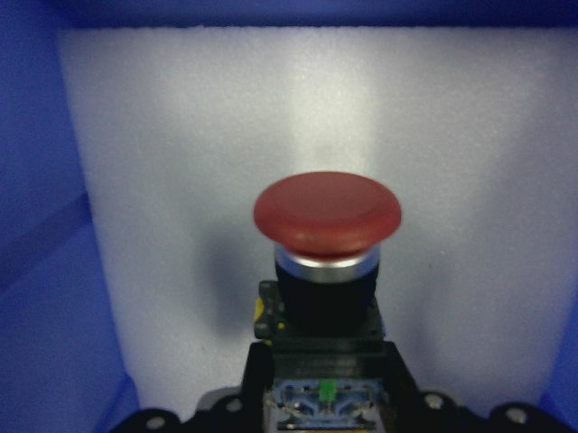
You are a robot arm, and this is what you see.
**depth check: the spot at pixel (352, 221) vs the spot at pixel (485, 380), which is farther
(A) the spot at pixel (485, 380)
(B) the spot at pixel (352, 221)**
A

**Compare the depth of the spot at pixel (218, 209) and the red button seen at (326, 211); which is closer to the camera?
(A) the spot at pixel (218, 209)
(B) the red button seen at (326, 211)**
B

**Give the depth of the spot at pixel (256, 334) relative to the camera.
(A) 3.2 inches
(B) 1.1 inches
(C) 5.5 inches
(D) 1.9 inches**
C

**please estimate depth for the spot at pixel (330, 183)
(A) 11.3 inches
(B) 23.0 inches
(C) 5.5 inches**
C

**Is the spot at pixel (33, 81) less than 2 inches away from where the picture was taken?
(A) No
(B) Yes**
A

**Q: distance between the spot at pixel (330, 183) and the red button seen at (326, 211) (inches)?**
0.7 inches.

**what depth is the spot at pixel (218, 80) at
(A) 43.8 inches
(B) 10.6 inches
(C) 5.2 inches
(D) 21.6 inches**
C

